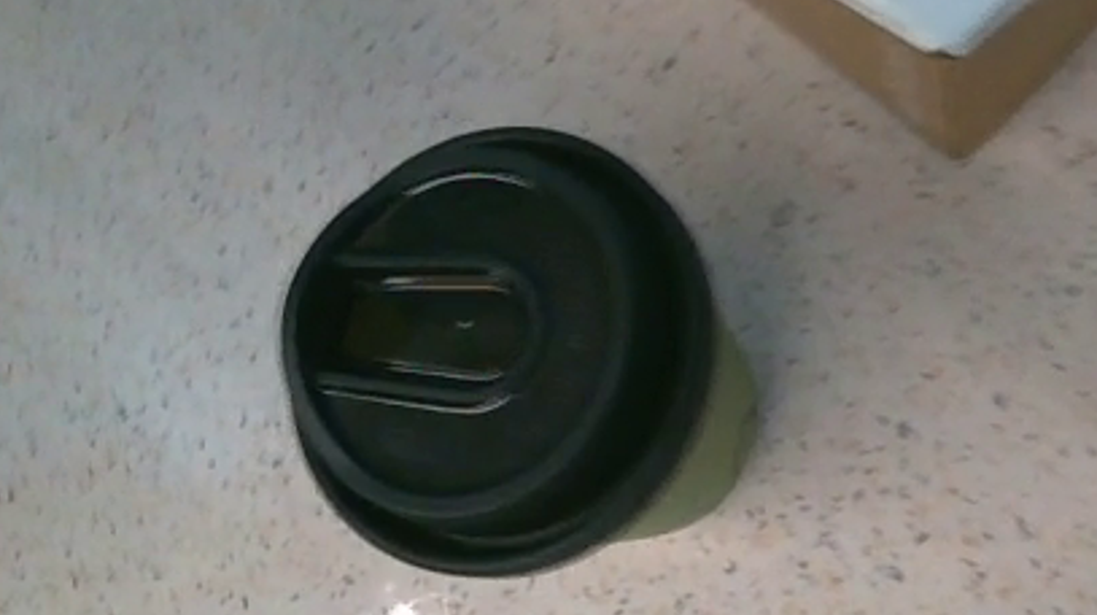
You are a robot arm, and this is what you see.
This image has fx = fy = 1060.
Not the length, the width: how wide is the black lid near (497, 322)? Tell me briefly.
Roughly 8.1 cm.
